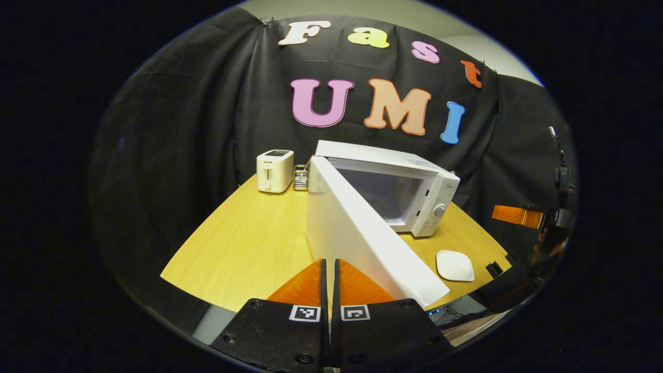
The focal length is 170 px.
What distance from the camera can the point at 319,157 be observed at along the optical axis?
345mm

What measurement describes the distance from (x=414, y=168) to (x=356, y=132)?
0.465m

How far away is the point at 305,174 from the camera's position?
719 mm

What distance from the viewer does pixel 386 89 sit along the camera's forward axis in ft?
2.053

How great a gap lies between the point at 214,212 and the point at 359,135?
712 mm

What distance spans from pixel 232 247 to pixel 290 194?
14.29 inches

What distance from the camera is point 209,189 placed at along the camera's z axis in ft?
2.064

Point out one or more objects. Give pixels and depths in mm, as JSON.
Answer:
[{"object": "toaster", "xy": [274, 171], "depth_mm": 596}, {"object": "open door", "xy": [362, 233], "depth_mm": 144}]

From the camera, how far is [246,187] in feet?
2.117

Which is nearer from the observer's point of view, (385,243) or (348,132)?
(385,243)

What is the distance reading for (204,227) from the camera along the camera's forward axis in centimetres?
35.4

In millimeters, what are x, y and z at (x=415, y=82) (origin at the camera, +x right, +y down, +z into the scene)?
(429, -623, 597)

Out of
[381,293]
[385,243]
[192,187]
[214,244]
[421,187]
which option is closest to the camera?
[381,293]

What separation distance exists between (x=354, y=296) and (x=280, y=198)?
0.564 m

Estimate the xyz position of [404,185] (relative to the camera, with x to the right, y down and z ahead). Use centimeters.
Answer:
(23.5, -1.3, 49.9)

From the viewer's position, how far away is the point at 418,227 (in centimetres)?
44.9

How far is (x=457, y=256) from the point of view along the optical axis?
1.161 feet

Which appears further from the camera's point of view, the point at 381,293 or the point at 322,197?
the point at 322,197
